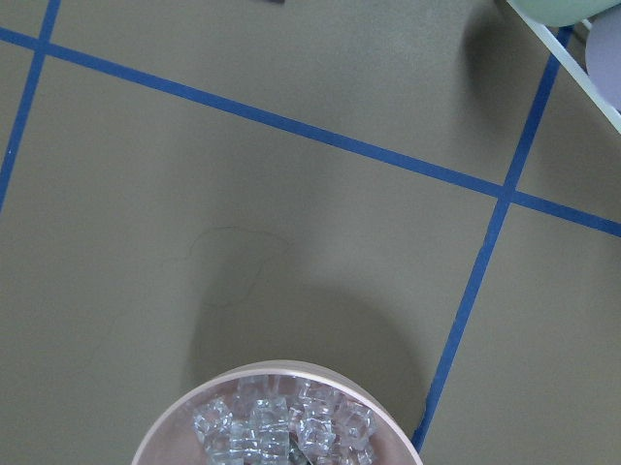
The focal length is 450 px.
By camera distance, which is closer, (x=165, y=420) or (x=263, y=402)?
(x=165, y=420)

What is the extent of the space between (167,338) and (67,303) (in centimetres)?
9.2

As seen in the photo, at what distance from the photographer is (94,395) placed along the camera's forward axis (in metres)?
0.39

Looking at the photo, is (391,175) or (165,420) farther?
(391,175)

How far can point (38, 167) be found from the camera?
0.38 metres

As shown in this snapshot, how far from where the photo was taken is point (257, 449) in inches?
13.18

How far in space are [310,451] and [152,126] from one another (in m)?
0.28

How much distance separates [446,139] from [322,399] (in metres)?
0.22

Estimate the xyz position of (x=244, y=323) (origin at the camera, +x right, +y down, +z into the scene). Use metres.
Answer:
(-0.056, 0.077, 0.373)

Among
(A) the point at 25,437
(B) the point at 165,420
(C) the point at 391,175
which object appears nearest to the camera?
(B) the point at 165,420

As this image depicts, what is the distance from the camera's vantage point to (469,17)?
346 mm

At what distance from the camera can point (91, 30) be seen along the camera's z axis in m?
0.37

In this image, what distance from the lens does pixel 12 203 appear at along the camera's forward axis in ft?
1.25

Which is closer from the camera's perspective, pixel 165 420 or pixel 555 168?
pixel 165 420

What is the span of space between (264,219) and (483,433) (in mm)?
250

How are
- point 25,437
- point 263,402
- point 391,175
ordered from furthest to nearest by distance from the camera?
point 25,437
point 391,175
point 263,402

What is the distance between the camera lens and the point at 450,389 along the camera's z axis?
0.36m

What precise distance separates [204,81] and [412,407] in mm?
315

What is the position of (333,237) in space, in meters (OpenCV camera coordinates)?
(0.017, 0.005, 0.364)

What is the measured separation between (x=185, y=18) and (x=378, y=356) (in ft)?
1.04

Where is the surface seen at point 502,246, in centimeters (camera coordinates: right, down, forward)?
(15.0, 1.2, 35.5)

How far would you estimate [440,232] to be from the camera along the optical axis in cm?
35.7

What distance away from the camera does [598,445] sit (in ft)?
1.18
